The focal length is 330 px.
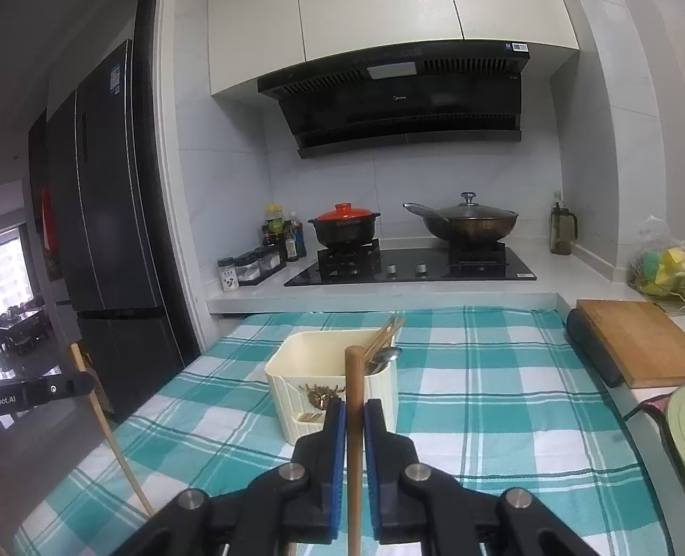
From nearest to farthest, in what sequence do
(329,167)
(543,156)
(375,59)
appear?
(375,59)
(543,156)
(329,167)

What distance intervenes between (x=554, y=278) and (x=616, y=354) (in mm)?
478

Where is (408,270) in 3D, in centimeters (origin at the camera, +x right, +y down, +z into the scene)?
(20.3, -2.5, 99.6)

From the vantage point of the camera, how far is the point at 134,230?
954mm

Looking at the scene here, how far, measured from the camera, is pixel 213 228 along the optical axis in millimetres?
1053

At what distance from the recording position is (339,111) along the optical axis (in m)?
1.11

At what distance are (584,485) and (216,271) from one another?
1.11 m

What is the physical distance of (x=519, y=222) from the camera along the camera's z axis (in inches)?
46.52

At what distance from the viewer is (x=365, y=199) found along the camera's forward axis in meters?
1.35

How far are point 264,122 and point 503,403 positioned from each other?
1444mm

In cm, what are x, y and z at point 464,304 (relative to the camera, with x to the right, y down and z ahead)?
(30.4, 6.1, 77.4)

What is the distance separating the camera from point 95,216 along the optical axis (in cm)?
102.0

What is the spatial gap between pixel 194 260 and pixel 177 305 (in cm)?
16.1

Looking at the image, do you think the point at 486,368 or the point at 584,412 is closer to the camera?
the point at 584,412

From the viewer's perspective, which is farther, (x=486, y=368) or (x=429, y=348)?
(x=429, y=348)

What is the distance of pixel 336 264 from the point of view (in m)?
1.10

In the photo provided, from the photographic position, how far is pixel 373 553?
0.782 feet

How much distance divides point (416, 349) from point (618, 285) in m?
0.63

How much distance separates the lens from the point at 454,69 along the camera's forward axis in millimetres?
890

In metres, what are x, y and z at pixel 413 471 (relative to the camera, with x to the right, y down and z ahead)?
(0.019, 0.050, 0.073)

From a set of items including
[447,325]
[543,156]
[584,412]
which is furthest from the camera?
[543,156]

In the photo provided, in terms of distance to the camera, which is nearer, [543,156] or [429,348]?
[429,348]

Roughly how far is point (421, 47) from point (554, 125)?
65.4 cm
